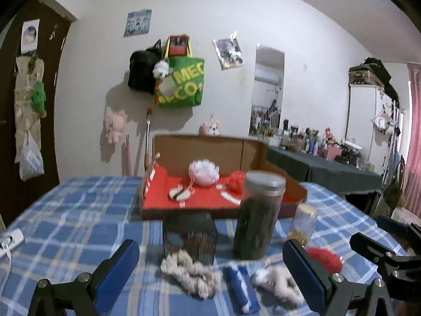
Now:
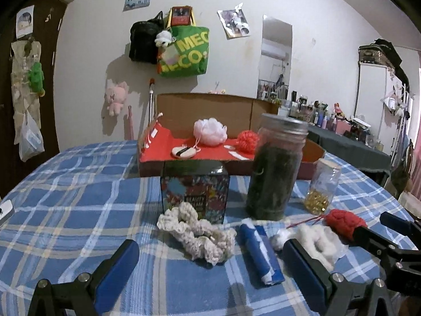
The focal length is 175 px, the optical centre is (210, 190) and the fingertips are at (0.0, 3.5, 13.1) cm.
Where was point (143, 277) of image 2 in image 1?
[152, 307]
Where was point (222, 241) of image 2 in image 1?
[211, 281]
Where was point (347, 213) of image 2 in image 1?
[322, 251]
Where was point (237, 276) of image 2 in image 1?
[223, 306]
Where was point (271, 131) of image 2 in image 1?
[253, 189]
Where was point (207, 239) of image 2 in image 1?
[200, 279]
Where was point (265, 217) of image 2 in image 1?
[249, 256]
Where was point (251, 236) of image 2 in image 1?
[234, 276]
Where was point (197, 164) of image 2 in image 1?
[191, 221]
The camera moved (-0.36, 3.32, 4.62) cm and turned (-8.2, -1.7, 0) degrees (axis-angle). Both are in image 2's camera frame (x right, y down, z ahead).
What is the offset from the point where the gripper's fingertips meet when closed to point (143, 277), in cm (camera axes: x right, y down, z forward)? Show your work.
Match in image 1: (152, 307)
Lens distortion: too large to triangulate
Depth by eye ≈ 13.0 cm
Right of the camera ≈ -5.8 cm
Down from the camera ≈ 7.6 cm
Offset = (right, down, depth) − fingertips = (-5.8, 7.6, 13.0) − (0.0, 3.5, 13.1) = (-5.8, 4.1, -0.1) cm
Between the fingers? no
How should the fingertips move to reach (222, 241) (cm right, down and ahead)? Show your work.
Match in image 1: (211, 281)
Lens distortion: too large to triangulate
Depth by eye ≈ 15.4 cm
Right of the camera = (x − centre x) × depth ÷ focal length = (222 − 210) × 15.4 ÷ 175 = 1.1 cm
Down from the camera = (y − centre y) × depth ÷ focal length = (241 − 190) × 15.4 ÷ 175 = 4.5 cm
Offset = (right, down, depth) − fingertips = (1.1, 4.5, 15.4) − (0.0, 3.5, 13.1) = (1.1, 1.0, 2.3) cm
Between the fingers? no
